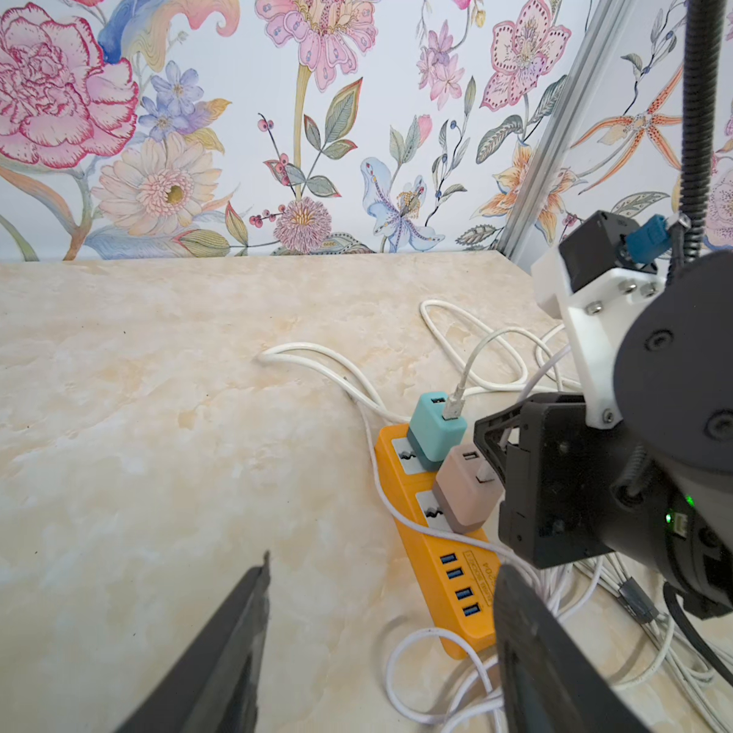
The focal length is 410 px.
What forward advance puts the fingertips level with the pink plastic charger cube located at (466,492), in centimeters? 14.1 cm or so.
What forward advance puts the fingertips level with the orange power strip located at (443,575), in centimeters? 11.0 cm or so.
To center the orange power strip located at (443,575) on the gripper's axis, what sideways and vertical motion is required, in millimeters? To line the gripper up with the orange power strip located at (443,575) in its own frame, it should move 37 mm to the right and 142 mm down.
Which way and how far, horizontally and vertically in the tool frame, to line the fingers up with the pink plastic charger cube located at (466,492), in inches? The sideways and vertical offset from the gripper's axis to the pink plastic charger cube located at (466,492) is 2.1 in to the right and 4.3 in down.
